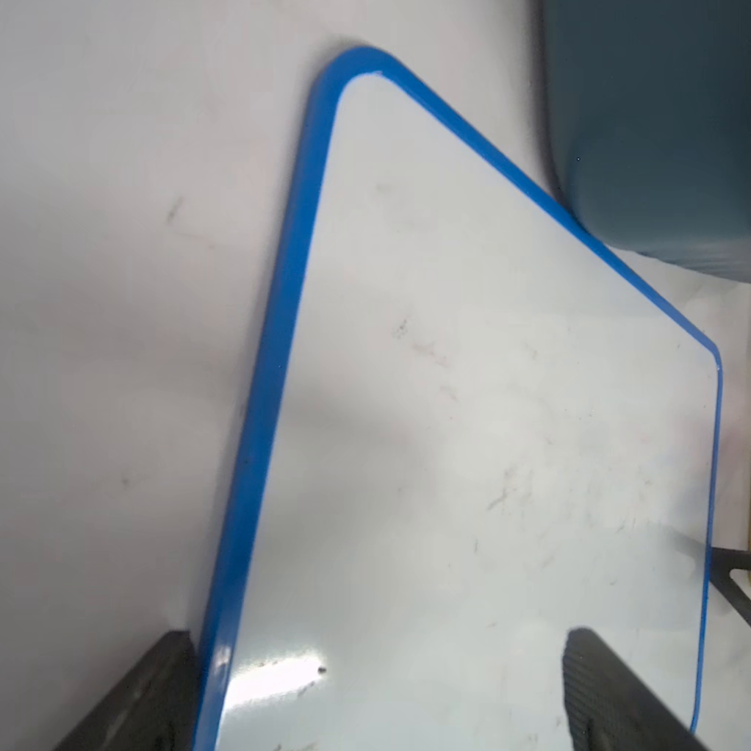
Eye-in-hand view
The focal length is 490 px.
the whiteboard at (472, 494) z distance from camera ... 6.0 inches.
left or right the whiteboard at (472, 494) ... Right.
